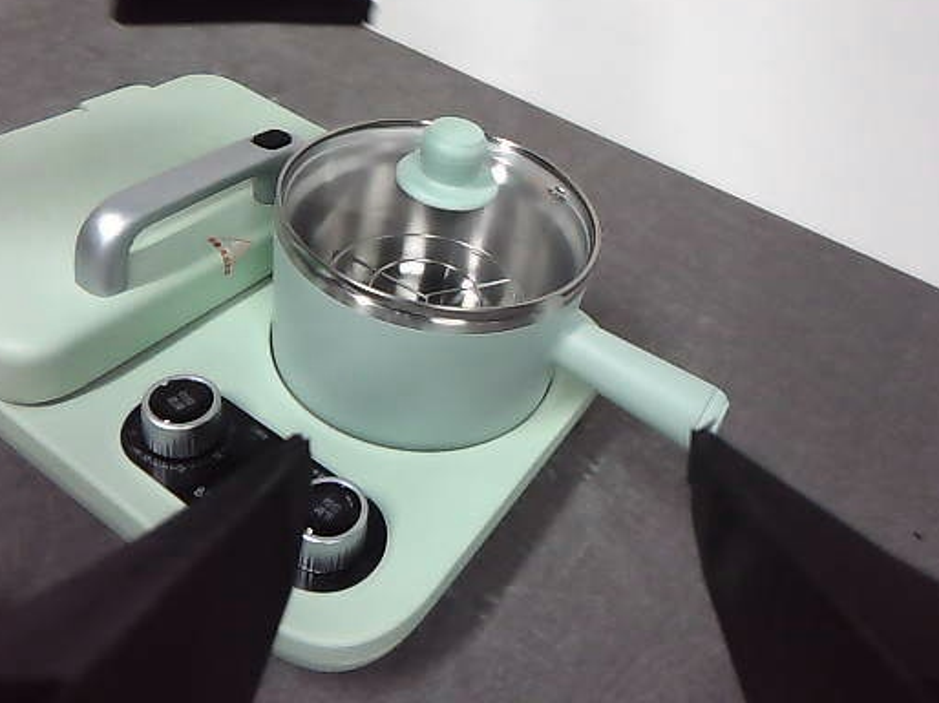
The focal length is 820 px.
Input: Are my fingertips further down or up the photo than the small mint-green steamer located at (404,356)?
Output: down
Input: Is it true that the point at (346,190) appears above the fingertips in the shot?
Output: yes
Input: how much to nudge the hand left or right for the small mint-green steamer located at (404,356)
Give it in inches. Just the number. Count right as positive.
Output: -1.6
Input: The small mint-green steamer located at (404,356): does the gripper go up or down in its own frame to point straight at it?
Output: down
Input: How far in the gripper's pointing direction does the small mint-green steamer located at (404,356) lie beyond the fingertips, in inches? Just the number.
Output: 8.4
